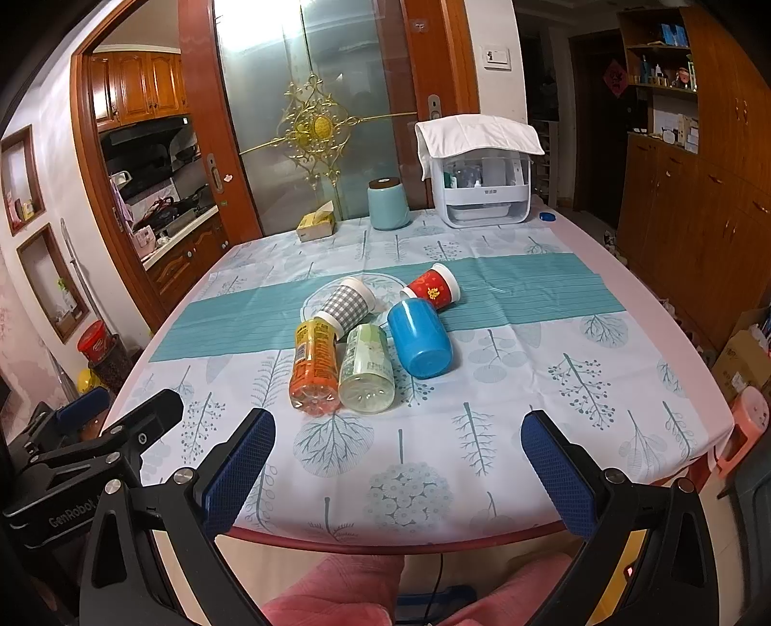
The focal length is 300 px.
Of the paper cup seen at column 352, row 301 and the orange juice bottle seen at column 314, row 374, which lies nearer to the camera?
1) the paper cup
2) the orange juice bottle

2) the orange juice bottle

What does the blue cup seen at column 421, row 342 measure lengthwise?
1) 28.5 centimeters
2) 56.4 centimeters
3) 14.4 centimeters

3) 14.4 centimeters

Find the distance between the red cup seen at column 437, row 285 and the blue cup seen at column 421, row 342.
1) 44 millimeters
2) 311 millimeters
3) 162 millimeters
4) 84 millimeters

3) 162 millimeters

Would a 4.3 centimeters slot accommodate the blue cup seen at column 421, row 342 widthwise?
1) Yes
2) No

2) No

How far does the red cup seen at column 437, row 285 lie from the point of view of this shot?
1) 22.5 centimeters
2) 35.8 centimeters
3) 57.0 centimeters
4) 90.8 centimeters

3) 57.0 centimeters

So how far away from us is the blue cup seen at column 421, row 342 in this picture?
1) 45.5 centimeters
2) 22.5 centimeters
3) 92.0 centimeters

1) 45.5 centimeters

